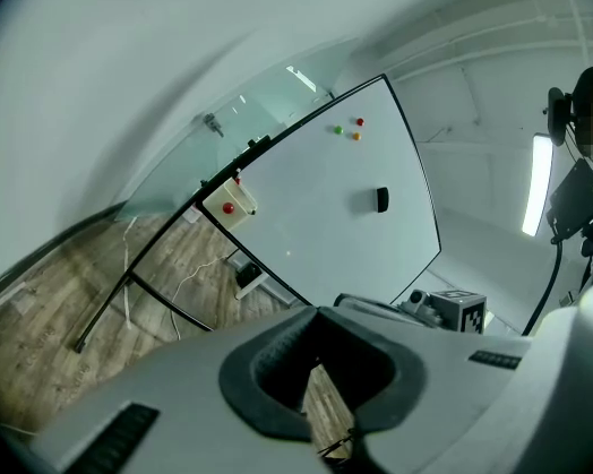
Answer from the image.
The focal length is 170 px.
Between the surface at (194, 94) and the surface at (234, 286), which is nearer the lens? Reply in plain English.
Checking the surface at (234, 286) against the surface at (194, 94), the one with less depth is the surface at (194, 94).
Need the farther of the surface at (211, 200) and the surface at (439, 188) from the camera. Reply in plain English.
Comparing how far the surface at (211, 200) and the surface at (439, 188) are from the camera, the farther is the surface at (439, 188).
I'd like the distance from the camera to the surface at (297, 75). Reply in plain English.
Seen from the camera, the surface at (297, 75) lies at a depth of 102.1 cm.
Need depth of the surface at (319, 160) from the camera. Reply in plain English.
From where the picture was taken, the surface at (319, 160) is about 55.4 cm away.
How far does the surface at (255, 224) lie from the point of view of this shot? Reply in plain English.
The camera sees the surface at (255, 224) at a depth of 59.6 cm.
